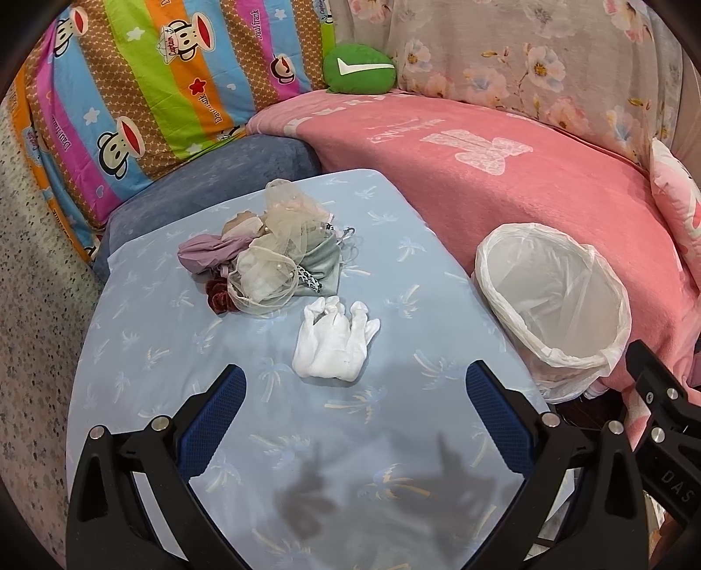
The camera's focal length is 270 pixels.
Camera distance of point x=147, y=229? Answer: 54.2cm
How much distance separates the camera from point x=226, y=269? Answer: 30.7cm
What distance separates point x=311, y=152 from the camera? Answer: 79.9cm
How big is the depth gap between point x=528, y=130 and point x=328, y=179? Answer: 8.5cm
How far from the camera would you say point x=333, y=97 is? Answer: 96.8cm
Next, the distance between point x=328, y=179 and point x=333, y=97. Answer: 73.7cm
What is the true 3D distance from point x=528, y=130 to point x=517, y=86? Answer: 25.1cm
dist point x=311, y=152 to point x=226, y=269? Answer: 64.5cm
